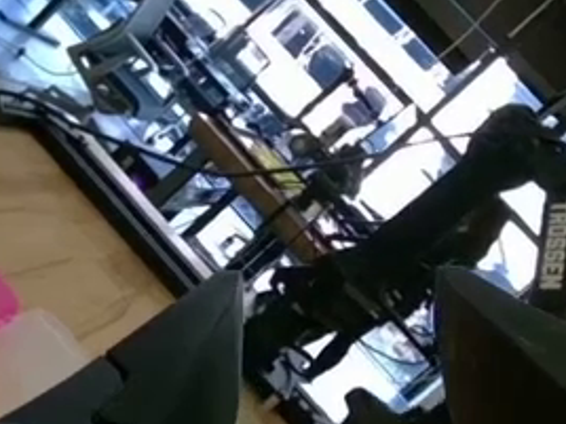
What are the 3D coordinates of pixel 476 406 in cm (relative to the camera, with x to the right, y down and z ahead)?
(2.5, 2.5, 8.9)

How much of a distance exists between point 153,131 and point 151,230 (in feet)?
9.30

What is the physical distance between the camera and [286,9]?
4.06 metres

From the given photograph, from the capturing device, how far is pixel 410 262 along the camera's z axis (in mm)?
736

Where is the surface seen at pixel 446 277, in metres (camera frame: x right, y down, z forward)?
(0.024, 0.010, 0.102)

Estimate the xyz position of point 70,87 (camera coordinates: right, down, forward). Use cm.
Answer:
(-115.5, -68.0, 369.4)

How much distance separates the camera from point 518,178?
2.274ft

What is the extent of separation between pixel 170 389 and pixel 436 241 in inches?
26.90

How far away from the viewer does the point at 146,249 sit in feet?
2.58

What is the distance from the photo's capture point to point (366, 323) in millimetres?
740

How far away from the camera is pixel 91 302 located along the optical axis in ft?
1.96

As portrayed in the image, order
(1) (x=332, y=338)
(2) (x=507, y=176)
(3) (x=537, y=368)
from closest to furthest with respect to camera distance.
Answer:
(3) (x=537, y=368) < (2) (x=507, y=176) < (1) (x=332, y=338)

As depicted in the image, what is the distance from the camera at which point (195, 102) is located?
3.78m

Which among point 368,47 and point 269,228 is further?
point 368,47

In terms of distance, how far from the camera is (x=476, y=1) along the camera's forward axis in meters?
3.90

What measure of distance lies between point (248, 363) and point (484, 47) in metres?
3.54

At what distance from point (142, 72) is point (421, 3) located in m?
1.66

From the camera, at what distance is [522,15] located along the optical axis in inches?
152.18

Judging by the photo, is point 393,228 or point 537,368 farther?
point 393,228

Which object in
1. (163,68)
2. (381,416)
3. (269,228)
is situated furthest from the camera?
(163,68)

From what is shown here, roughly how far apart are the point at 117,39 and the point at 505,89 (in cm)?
218.0

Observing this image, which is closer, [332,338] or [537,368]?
[537,368]

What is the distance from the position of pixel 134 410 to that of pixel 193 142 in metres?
2.05
